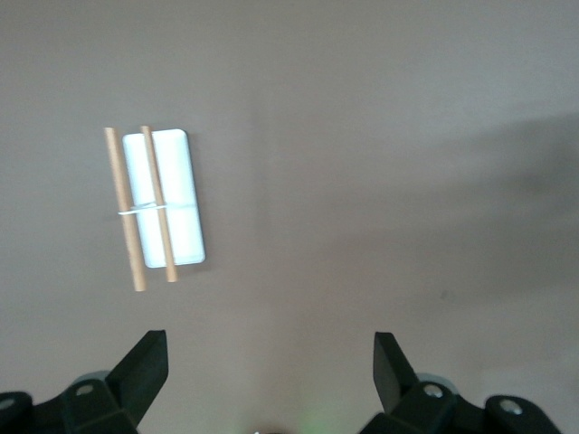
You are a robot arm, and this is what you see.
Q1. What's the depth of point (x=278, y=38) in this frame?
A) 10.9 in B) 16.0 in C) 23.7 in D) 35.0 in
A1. C

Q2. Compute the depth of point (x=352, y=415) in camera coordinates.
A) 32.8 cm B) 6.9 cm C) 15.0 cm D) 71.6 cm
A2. D

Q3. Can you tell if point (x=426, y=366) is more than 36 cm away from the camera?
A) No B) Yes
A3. B

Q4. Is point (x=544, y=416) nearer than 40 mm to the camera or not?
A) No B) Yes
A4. A

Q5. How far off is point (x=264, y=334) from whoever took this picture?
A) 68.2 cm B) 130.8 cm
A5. A

